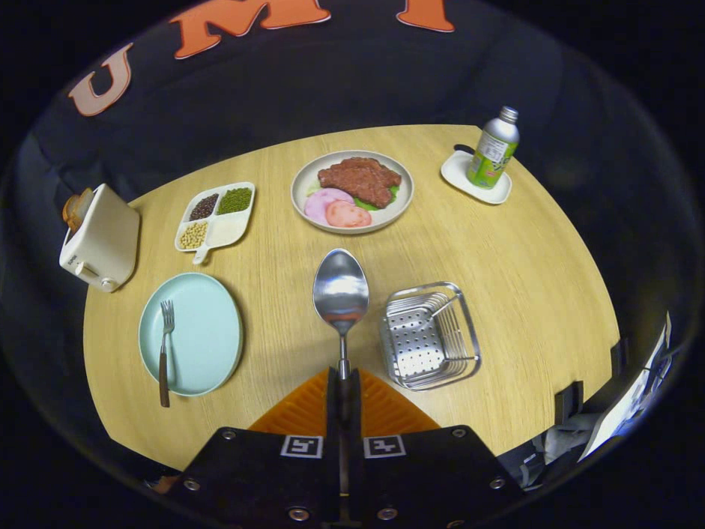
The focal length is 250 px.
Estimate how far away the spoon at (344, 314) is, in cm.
15.8
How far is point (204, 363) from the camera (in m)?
0.28
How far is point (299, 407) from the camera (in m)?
0.09
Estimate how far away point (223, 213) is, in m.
0.40
